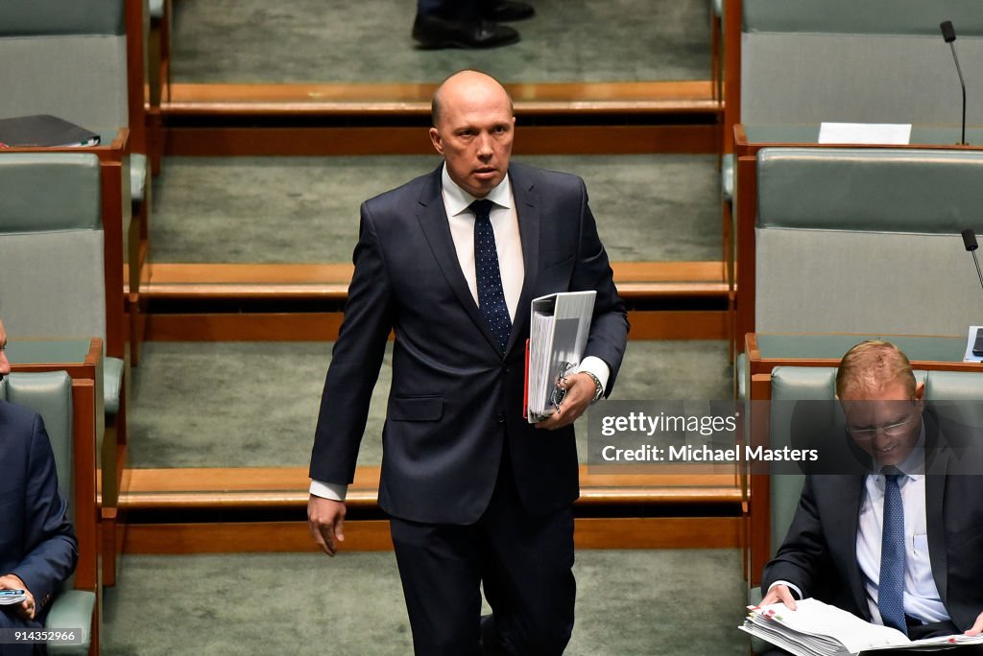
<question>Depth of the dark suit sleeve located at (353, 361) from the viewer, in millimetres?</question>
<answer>~4142 mm</answer>
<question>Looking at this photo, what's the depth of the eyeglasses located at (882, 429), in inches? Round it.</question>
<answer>~164 in</answer>
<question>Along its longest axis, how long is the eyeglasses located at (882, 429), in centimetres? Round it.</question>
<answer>~12 cm</answer>
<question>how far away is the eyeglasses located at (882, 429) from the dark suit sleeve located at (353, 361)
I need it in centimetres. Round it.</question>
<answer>~97 cm</answer>
